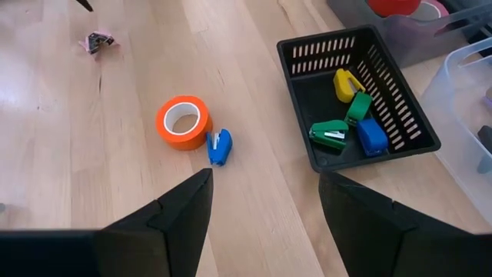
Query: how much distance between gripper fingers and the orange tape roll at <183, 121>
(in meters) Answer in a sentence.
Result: From the end effector fingertips to the orange tape roll at <183, 121> it is 0.218 meters.
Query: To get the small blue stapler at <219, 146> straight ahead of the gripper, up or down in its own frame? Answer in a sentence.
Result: For pointing at the small blue stapler at <219, 146>, the required vertical shift in the end effector's frame is down.
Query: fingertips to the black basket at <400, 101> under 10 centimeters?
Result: no
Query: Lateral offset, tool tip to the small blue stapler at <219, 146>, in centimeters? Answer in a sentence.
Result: The side-to-side move that centers the gripper on the small blue stapler at <219, 146> is 3.9 centimeters to the left.
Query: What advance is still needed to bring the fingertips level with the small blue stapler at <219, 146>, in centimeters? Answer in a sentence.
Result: The forward offset of the small blue stapler at <219, 146> from the gripper's fingertips along the tool axis is 15.4 centimeters.
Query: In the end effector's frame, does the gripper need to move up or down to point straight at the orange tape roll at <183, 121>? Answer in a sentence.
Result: To aim directly at the orange tape roll at <183, 121>, the end effector must shift, in its own frame, down.
